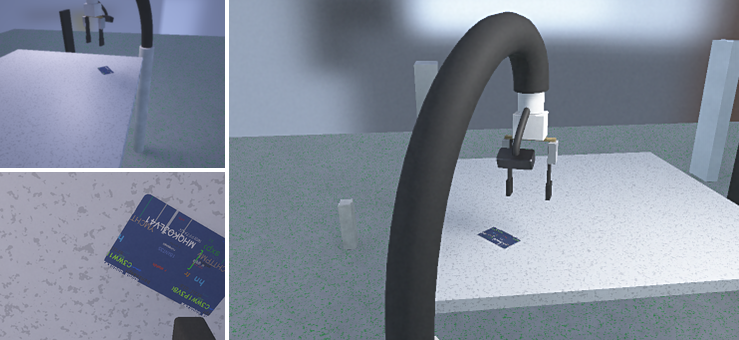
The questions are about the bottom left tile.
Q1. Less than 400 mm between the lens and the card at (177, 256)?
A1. Yes.

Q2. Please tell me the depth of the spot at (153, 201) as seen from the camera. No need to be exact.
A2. 205 mm.

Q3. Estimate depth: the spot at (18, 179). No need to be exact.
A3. 198 mm.

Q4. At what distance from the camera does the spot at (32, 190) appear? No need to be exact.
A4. 200 mm.

